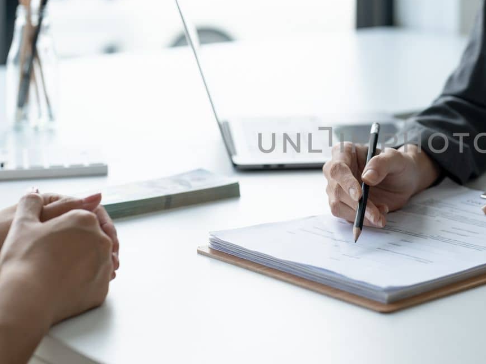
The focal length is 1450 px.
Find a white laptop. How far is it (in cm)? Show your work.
Position in the image: (271, 131)
Endpoints: (186, 40), (392, 135)
Span in the image = √((392 - 186)² + (135 - 40)²) = 227 px
Real span ≈ 26.4 cm
Depth = focal length × real span / span in the image = 1450 × 26.4 / 227 = 168.6 cm
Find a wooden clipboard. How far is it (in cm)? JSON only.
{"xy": [402, 302], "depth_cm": 111.6}
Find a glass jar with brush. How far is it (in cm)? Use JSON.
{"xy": [31, 68], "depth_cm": 181.8}
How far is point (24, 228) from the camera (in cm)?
114.3
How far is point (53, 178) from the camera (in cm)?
153.9
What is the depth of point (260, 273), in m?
1.193
